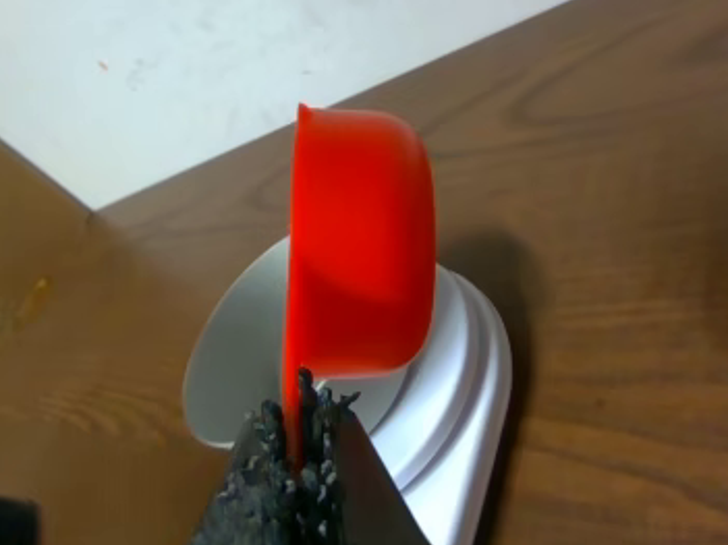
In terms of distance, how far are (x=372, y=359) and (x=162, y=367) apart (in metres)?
0.48

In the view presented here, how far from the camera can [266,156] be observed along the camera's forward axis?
2.224ft

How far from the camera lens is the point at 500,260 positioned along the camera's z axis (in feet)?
1.20

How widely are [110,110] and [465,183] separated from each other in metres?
0.53

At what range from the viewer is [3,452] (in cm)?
66.7

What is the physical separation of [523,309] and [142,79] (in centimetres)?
54.1

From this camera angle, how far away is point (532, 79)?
44.6 cm

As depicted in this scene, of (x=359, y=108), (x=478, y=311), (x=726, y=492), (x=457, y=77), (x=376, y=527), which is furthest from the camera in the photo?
(x=359, y=108)

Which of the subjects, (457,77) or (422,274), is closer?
(422,274)

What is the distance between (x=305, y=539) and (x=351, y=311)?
36 millimetres

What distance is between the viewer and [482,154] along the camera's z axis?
1.421 ft

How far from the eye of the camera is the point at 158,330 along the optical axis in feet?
1.97

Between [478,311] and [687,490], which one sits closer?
[687,490]

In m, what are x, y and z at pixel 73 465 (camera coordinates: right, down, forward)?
(-0.242, 0.161, 0.545)

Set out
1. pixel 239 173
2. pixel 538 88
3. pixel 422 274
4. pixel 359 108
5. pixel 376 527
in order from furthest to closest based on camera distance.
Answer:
pixel 239 173 > pixel 359 108 > pixel 538 88 > pixel 422 274 > pixel 376 527

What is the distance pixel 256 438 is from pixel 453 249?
312 millimetres

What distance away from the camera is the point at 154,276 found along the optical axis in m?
0.68

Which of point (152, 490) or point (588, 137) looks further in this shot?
point (152, 490)

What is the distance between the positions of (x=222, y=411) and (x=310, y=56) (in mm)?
382

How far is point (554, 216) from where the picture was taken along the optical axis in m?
0.36

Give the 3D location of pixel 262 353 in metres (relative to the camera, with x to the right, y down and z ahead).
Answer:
(-0.054, 0.042, 0.356)

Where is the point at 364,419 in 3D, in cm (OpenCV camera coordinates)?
(-0.1, 5.9, 28.0)

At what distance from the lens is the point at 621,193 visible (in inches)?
13.34
